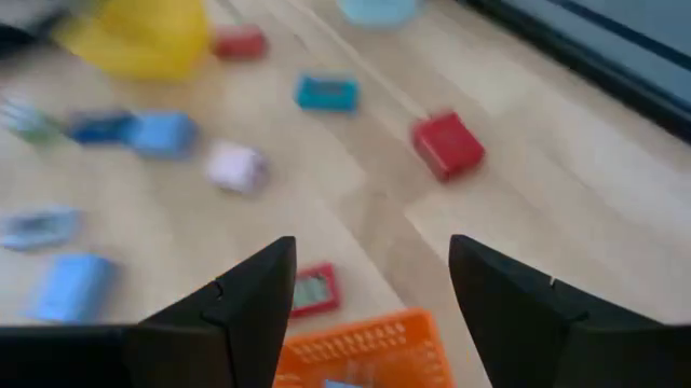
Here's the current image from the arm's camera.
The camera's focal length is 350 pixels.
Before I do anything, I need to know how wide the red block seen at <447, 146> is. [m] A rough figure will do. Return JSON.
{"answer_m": 0.05}

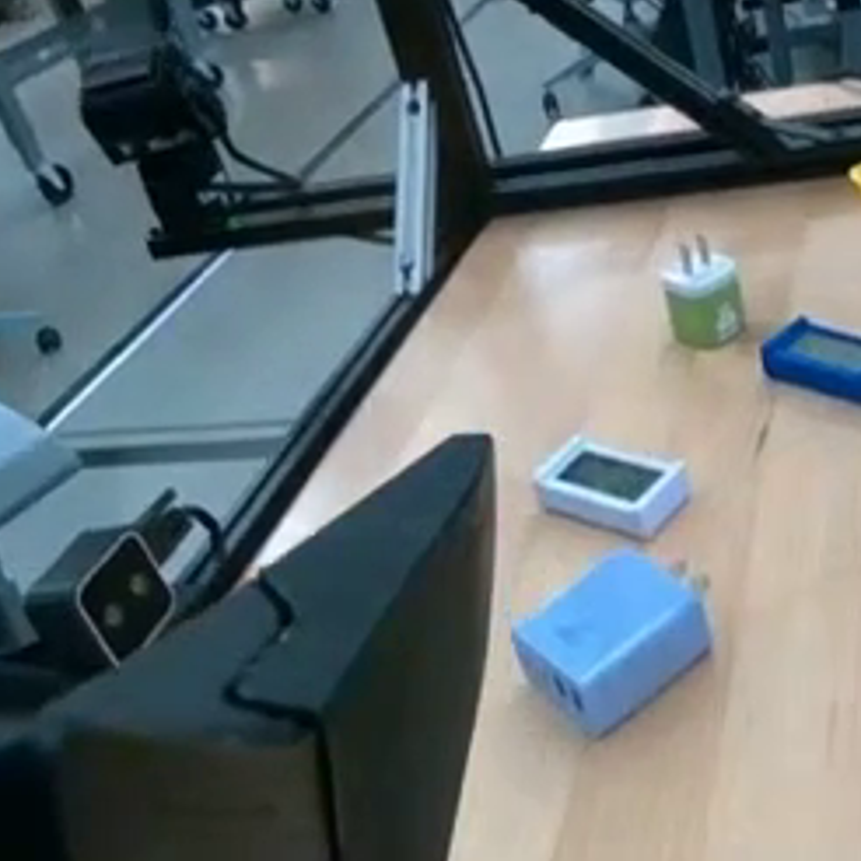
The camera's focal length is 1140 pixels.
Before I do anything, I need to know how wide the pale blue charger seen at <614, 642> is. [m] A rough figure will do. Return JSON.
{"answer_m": 0.06}

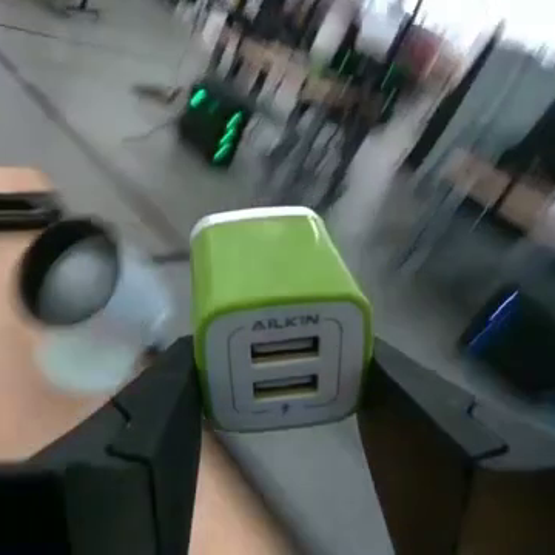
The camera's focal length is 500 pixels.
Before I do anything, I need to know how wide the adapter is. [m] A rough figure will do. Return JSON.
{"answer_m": 0.03}

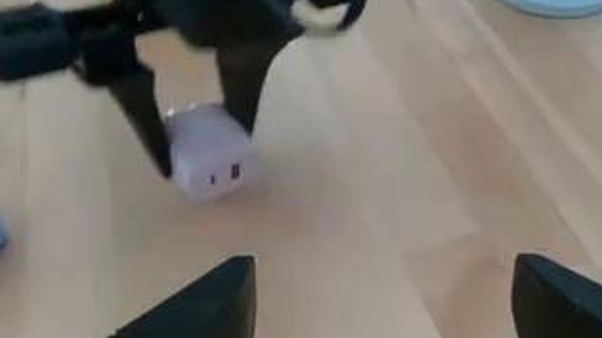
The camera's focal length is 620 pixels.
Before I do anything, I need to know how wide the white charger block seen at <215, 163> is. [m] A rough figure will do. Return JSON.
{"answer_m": 0.04}

